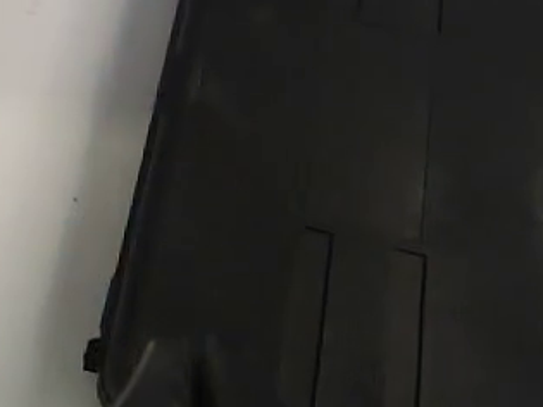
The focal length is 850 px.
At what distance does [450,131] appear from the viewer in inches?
14.58

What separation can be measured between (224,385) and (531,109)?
12.40 inches

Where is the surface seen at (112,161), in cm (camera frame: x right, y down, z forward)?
(-7.4, -2.0, 39.3)

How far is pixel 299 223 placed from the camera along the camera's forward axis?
0.336m

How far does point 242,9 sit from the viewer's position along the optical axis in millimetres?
371

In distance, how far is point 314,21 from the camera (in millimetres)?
377

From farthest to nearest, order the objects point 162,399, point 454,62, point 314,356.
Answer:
point 454,62
point 314,356
point 162,399

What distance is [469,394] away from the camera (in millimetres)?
325

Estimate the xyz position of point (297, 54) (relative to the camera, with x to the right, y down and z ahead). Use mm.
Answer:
(11, -64, 368)

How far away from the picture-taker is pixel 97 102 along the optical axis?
40.3 cm

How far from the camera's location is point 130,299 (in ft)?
1.015

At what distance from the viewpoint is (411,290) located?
1.102 ft

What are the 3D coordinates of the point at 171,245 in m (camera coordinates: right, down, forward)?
(-0.038, 0.016, 0.319)

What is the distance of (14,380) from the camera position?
0.345 m

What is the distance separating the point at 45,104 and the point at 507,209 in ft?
0.697

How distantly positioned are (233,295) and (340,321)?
0.042m

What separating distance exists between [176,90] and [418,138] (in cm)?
10.3

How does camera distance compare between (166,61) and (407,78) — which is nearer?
(407,78)

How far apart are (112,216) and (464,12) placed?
0.608 ft

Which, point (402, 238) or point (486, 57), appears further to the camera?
point (486, 57)

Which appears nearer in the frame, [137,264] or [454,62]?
[137,264]

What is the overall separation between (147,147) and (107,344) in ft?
0.376

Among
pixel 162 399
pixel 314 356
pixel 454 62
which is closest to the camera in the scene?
pixel 162 399
